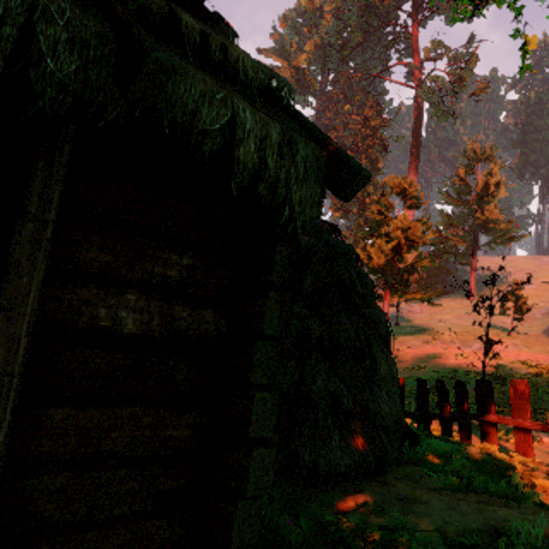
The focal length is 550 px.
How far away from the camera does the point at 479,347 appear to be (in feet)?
123

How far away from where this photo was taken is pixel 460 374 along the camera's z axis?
28.0 m

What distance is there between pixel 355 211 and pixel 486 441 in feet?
180

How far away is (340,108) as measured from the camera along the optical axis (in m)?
68.2

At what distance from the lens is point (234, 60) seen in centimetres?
409

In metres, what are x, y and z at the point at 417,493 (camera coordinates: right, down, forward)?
(1.33, 2.08, 5.90)

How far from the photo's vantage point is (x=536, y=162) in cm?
8188

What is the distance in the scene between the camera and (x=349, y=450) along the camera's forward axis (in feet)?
20.3

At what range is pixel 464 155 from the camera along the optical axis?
6016 centimetres

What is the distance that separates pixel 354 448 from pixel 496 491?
1415 mm

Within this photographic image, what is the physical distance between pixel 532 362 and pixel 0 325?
33650 mm

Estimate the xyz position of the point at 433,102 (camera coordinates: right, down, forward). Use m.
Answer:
(17.30, -19.72, 63.42)

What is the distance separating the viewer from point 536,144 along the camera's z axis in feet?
269

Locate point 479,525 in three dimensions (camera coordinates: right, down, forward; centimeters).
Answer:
(170, 211, 532)

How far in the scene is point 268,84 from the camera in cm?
445
